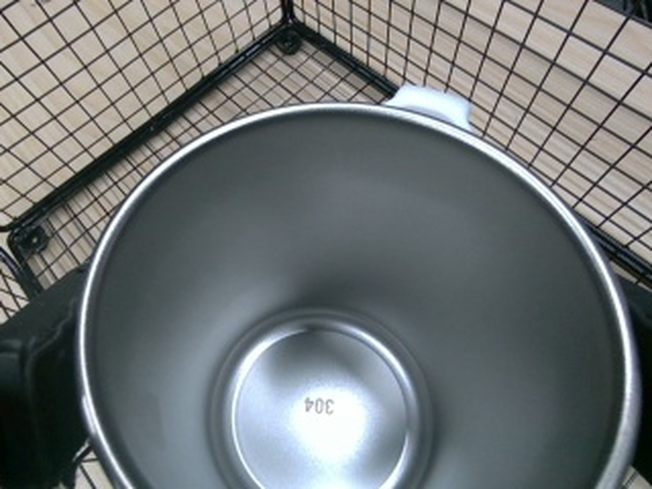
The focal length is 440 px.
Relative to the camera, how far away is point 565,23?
0.257 metres

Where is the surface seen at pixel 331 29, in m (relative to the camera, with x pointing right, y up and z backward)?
(0.002, 0.121, -0.249)

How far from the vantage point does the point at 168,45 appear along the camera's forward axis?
26.5cm

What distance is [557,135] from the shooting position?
0.226 metres

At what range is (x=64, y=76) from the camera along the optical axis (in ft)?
0.854

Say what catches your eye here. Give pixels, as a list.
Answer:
- steel cup [351, 337]
- wire basket [68, 143]

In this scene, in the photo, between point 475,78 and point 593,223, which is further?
point 475,78

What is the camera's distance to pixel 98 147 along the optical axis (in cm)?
23.8

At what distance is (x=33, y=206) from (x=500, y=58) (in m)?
0.262

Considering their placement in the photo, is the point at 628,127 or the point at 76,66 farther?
the point at 76,66

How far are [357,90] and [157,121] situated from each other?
11.1 cm

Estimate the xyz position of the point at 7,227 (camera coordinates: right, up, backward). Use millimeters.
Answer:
(-161, 9, -211)

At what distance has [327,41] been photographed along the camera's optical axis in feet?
0.831

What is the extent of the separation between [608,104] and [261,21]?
0.640ft

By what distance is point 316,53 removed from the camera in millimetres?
254

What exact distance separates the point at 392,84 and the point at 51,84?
20.5 cm

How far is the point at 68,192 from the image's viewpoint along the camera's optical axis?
223mm
